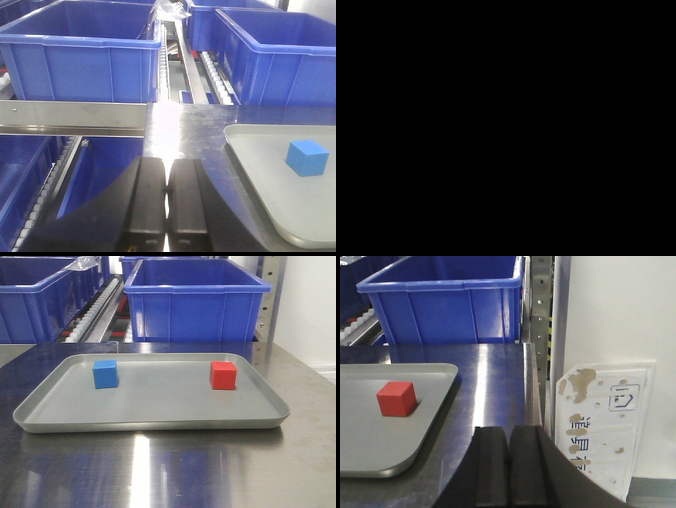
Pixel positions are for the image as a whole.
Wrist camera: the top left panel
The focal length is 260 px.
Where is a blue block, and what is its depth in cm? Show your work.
Pixel: (308, 158)
Opposite edges: (302, 176), (311, 139)
Apparent size = √((311 − 302)² + (176 − 139)²) = 38 px
Actual size ≈ 5.3 cm
Depth = focal length × actual size ÷ apparent size = 260 × 5.3 ÷ 38 = 36.3 cm
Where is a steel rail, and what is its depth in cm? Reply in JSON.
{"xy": [68, 117], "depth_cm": 62.1}
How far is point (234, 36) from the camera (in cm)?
70.7
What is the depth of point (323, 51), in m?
0.55
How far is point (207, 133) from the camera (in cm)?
46.6
